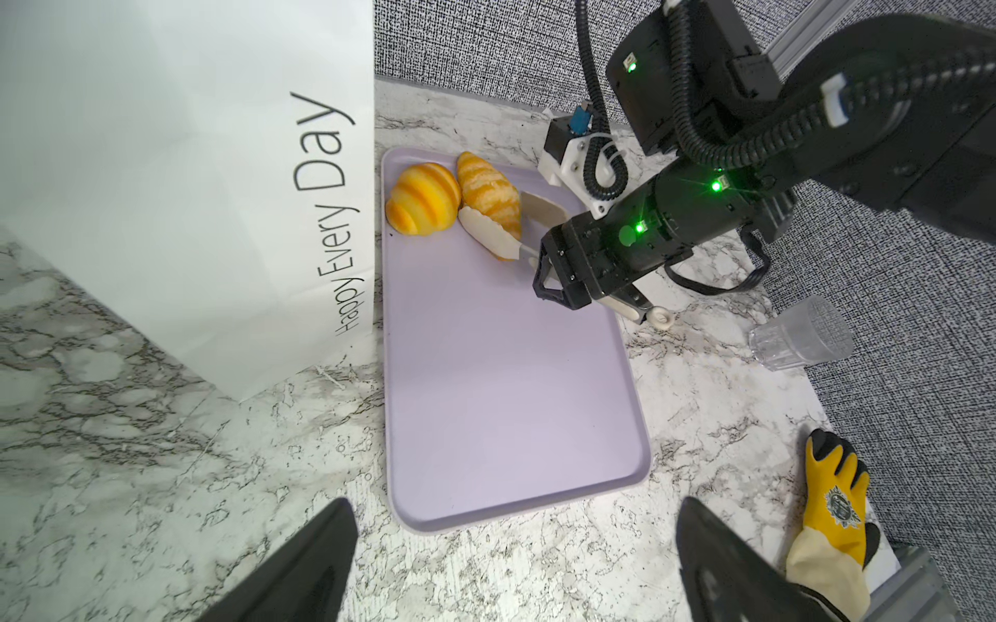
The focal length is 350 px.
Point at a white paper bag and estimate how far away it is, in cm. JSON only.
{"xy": [188, 117], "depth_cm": 10.6}
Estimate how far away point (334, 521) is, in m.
0.085
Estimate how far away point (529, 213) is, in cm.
42.8
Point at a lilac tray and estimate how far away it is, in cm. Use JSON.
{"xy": [516, 428], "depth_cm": 33.8}
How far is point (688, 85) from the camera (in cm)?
19.6
